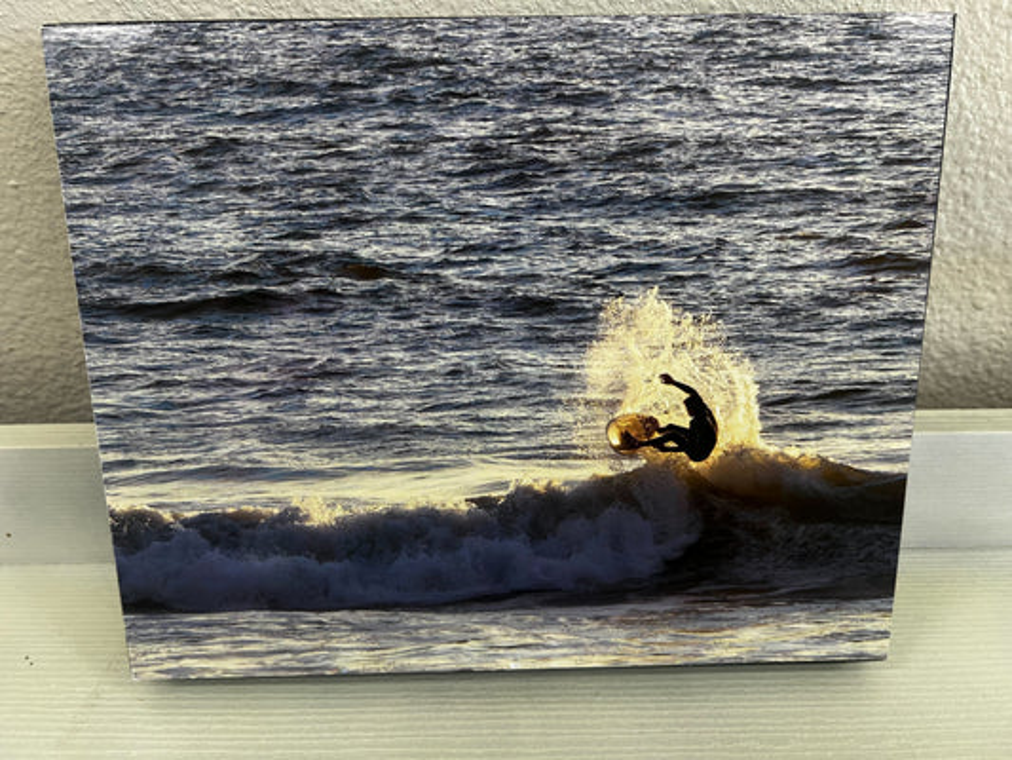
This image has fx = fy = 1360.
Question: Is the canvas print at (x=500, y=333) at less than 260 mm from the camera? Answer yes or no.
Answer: no

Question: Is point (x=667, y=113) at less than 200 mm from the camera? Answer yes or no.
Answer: no

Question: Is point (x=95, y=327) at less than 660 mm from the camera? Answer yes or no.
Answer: yes

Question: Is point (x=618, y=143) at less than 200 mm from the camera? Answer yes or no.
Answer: no

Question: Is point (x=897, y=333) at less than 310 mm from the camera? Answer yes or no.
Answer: no

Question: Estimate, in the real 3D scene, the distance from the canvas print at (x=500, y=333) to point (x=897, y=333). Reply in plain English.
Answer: The estimated distance from point (x=897, y=333) to the canvas print at (x=500, y=333) is 117 mm.

